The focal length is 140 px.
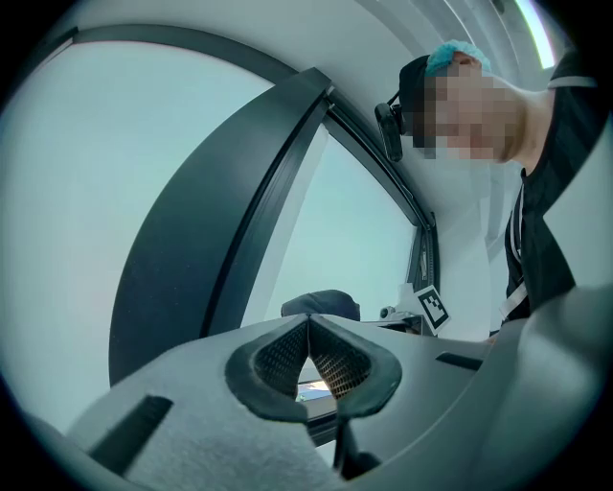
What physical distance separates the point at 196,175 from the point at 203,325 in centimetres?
12.9

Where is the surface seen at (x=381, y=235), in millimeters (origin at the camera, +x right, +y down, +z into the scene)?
(303, -36, 545)

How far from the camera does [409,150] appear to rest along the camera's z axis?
0.43 m

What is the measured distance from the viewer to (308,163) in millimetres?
378

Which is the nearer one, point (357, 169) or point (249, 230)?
point (249, 230)

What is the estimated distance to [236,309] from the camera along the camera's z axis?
0.431 ft

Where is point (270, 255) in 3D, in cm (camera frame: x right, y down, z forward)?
(-8.2, 2.6, 32.5)

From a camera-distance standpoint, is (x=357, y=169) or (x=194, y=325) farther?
(x=357, y=169)

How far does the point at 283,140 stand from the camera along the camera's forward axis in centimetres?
16.4

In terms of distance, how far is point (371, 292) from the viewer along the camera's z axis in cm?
51.1

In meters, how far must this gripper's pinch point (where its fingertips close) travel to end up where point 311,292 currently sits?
0.28

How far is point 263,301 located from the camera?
0.31 m

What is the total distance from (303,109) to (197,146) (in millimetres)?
193

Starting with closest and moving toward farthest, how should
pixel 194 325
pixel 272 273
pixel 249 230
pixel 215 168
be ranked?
pixel 194 325 → pixel 215 168 → pixel 249 230 → pixel 272 273

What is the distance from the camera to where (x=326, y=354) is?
82mm

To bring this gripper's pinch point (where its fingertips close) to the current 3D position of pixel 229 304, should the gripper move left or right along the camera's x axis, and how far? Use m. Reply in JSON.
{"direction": "left", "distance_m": 0.085}

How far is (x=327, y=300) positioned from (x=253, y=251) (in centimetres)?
10.1

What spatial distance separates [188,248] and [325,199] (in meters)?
0.37

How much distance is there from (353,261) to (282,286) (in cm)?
25.3

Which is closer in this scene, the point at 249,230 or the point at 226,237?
the point at 226,237

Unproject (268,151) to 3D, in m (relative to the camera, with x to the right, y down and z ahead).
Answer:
(-0.044, -0.109, 0.150)

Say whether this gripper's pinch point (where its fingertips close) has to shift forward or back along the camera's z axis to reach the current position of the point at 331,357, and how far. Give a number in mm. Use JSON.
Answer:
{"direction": "back", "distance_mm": 33}

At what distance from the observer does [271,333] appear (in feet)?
0.25

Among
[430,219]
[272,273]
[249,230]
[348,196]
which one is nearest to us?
[249,230]

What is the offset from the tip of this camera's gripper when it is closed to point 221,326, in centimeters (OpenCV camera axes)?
(-9.2, 2.8, 1.0)

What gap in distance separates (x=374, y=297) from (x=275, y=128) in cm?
59.6

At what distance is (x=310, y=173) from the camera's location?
383 mm
